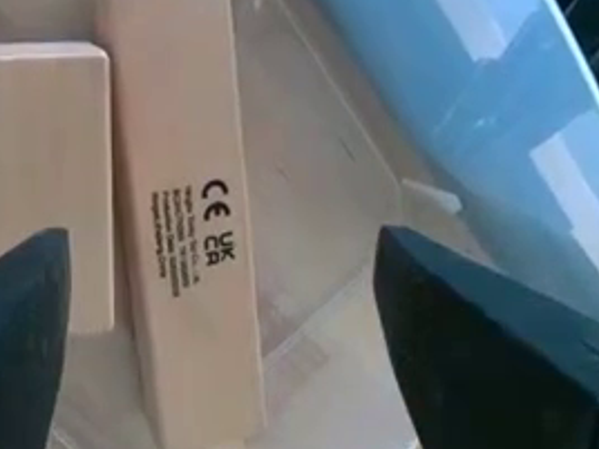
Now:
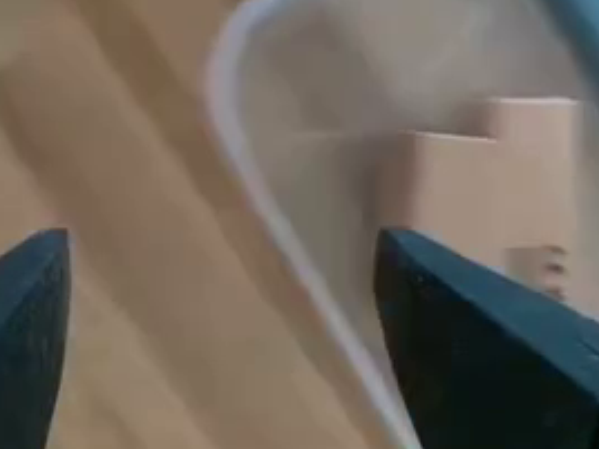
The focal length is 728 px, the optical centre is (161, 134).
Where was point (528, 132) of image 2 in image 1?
[163, 27]
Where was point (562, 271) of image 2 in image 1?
[226, 210]
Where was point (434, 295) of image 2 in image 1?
on the gripper
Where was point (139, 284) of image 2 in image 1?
out of view
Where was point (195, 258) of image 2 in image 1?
out of view
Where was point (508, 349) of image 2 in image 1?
on the gripper
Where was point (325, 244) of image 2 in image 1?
out of view
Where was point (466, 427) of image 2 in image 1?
on the gripper
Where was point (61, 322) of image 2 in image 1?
on the gripper
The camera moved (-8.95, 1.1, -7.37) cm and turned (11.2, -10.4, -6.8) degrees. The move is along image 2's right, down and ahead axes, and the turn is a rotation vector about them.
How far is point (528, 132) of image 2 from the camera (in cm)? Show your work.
Match in image 1: (163, 27)
Lens distortion: small
Corrected for the turn = (163, 27) rotated by (-11.2, 10.4, 6.8) degrees = (301, 178)
Disparity in x = 301 - 528 = -227 px
Pixels from centre = 301 - 161 = 140 px
Depth = (focal length × move right - pixels from centre × move ahead) / disparity = (728 × (-8.95) - 140 × (-7.37)) / (-227) = (-6515.6 - (-1031.8)) / (-227) = -5483.8 / (-227) = 24.2 cm
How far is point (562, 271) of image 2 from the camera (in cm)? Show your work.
Match in image 1: (226, 210)
Lens distortion: small
Corrected for the turn = (226, 210) rotated by (-11.2, 10.4, 6.8) degrees = (350, 380)
Disparity in x = 350 - 562 = -212 px
Pixels from centre = 350 - 161 = 189 px
Depth = (focal length × move right - pixels from centre × move ahead) / disparity = (728 × (-8.95) - 189 × (-7.37)) / (-212) = (-6515.6 - (-1392.93)) / (-212) = -5122.67 / (-212) = 24.2 cm
